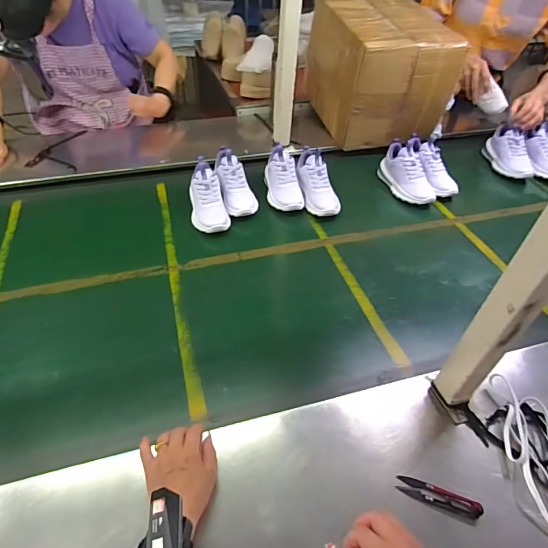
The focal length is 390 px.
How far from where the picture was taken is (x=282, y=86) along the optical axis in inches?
40.61

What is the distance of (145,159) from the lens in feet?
3.94

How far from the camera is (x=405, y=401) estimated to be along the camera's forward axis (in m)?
0.60

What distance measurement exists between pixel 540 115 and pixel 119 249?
121.5 centimetres

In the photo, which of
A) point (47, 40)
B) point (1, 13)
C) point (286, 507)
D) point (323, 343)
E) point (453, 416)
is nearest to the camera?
point (286, 507)

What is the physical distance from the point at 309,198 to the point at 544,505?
2.348 ft

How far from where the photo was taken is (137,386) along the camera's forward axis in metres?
0.63

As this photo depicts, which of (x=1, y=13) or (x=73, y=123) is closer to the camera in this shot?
(x=1, y=13)

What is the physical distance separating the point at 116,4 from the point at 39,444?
3.861 feet

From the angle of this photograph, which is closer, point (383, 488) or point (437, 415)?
point (383, 488)

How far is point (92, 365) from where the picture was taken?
2.131 ft

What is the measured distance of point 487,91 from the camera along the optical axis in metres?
1.11

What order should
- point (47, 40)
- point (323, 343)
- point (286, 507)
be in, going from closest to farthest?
point (286, 507) < point (323, 343) < point (47, 40)

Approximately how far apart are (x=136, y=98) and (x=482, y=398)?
114.8 cm

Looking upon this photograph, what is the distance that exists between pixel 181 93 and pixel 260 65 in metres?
1.28

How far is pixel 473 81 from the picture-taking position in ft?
3.63

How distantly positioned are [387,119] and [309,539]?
1017 millimetres

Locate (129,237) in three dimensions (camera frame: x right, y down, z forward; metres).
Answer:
(-0.434, -0.110, 1.165)

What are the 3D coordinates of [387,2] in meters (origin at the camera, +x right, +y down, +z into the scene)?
(0.311, -0.745, 1.108)

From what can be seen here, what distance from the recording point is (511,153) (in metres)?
1.12

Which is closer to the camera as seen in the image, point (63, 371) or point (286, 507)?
point (286, 507)

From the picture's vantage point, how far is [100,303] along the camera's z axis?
0.74 meters

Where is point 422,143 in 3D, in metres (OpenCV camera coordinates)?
(0.396, -0.347, 1.067)
